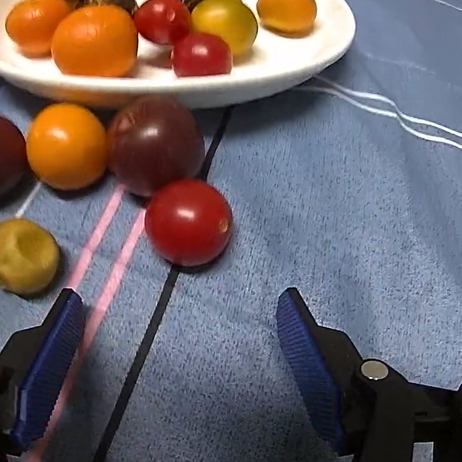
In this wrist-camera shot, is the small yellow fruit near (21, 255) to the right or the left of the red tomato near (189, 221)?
left

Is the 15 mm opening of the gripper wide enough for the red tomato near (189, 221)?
no

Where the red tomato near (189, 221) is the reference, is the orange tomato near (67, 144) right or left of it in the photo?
left

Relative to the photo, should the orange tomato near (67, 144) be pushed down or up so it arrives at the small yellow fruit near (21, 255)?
down

